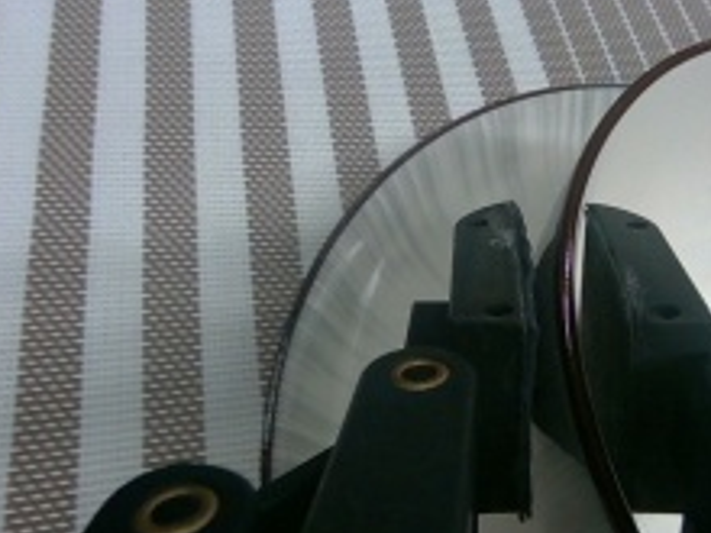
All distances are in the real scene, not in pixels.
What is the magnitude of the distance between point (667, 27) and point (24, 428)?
0.219m

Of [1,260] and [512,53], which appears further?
[512,53]

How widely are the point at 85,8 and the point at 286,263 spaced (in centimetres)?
9.5

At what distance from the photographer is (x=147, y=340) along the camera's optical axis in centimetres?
15.8

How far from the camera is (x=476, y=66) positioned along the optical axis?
8.17 inches

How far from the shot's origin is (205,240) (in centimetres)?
17.1

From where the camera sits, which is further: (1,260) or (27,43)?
(27,43)

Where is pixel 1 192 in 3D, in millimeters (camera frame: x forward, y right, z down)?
(173, -78, -17)

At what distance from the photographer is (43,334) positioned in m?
0.157

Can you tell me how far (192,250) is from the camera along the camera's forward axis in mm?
169

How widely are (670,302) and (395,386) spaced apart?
0.106 ft

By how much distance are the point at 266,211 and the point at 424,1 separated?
93 millimetres

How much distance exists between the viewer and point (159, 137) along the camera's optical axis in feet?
0.603

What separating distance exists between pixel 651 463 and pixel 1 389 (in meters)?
0.126

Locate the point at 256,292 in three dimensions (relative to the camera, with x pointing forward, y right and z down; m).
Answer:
(0.165, -0.021, 0.006)

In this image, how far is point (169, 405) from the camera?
0.151 meters

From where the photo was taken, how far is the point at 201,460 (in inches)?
5.79

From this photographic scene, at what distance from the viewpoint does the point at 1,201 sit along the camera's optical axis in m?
0.171

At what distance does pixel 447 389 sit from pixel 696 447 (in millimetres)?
26

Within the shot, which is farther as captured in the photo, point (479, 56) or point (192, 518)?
point (479, 56)

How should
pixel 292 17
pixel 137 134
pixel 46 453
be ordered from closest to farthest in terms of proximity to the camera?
pixel 46 453
pixel 137 134
pixel 292 17

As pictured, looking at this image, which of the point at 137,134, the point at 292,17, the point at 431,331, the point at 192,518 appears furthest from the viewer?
the point at 292,17

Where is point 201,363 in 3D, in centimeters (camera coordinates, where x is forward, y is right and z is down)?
(15.6, -3.1, 2.0)
